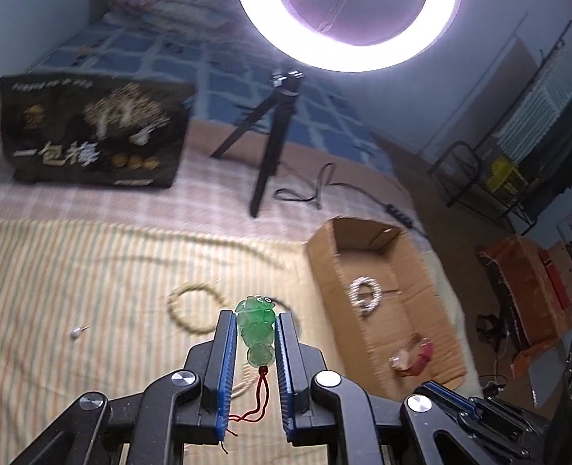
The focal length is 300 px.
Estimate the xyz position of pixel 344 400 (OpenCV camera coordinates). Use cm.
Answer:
(1.6, 4.3, 6.9)

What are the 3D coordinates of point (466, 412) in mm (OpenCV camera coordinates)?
(140, 131, 166)

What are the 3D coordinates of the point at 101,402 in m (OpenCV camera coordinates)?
(-0.047, 0.044, 0.058)

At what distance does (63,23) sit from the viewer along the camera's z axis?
511mm

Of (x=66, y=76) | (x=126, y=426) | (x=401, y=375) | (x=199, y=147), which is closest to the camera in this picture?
(x=126, y=426)

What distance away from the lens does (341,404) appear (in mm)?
67

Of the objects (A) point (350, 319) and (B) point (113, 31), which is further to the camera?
(B) point (113, 31)

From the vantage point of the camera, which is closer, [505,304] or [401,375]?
[401,375]

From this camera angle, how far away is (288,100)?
1.158ft

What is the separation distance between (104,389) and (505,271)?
6.172 feet

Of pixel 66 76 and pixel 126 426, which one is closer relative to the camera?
pixel 126 426

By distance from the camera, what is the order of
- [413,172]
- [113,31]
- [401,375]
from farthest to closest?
[413,172]
[113,31]
[401,375]

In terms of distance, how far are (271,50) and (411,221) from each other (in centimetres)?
80.5

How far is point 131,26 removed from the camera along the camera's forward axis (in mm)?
741

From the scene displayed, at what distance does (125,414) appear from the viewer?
0.060m

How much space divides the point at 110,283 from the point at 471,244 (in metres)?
1.935

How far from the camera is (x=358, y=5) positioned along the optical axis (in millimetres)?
257

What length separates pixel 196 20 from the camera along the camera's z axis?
80.1cm

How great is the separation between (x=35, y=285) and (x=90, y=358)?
9.5cm

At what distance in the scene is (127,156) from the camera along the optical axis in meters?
0.312

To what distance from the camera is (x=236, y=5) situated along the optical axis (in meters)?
0.792

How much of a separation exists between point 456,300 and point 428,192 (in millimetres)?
1413

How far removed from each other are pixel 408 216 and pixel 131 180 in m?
0.558
